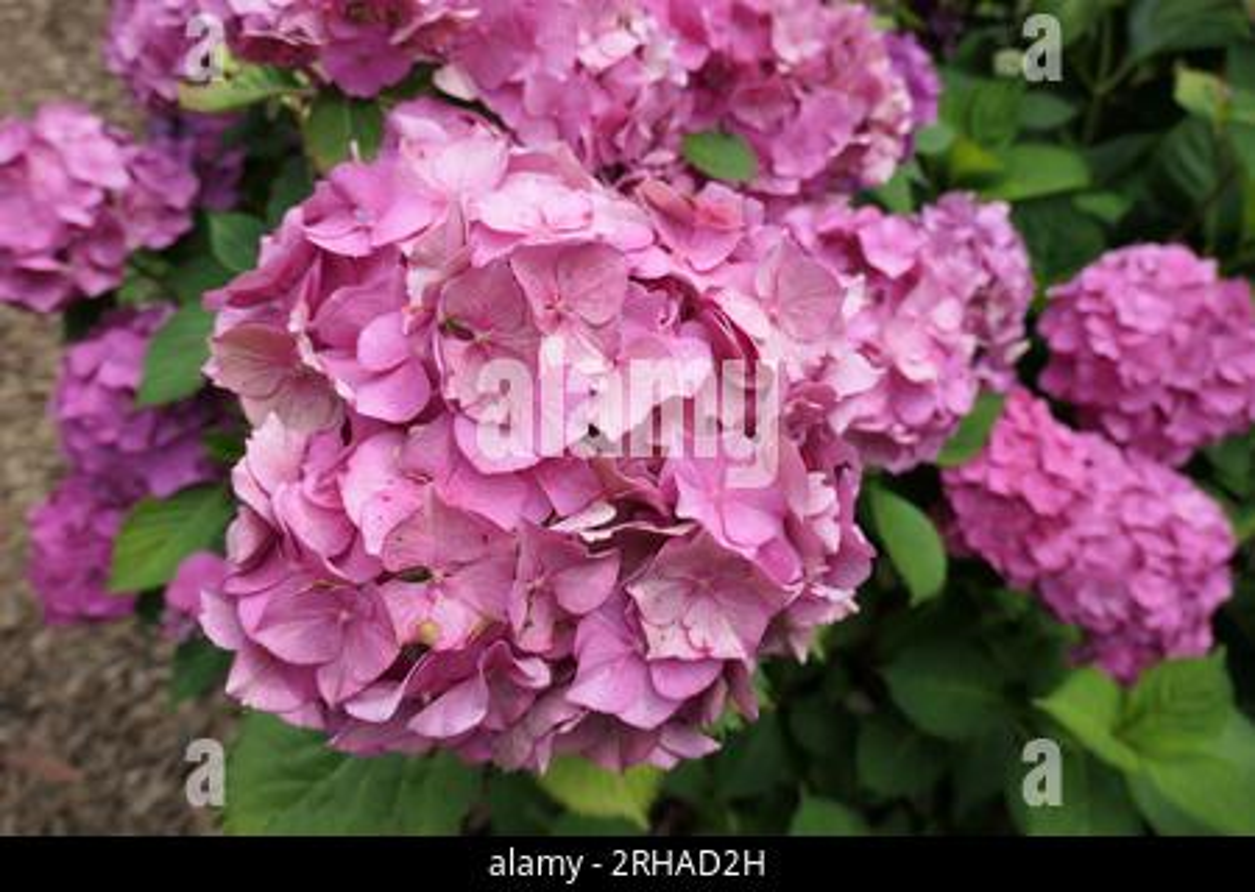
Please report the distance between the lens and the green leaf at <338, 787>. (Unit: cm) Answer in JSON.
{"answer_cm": 62.6}

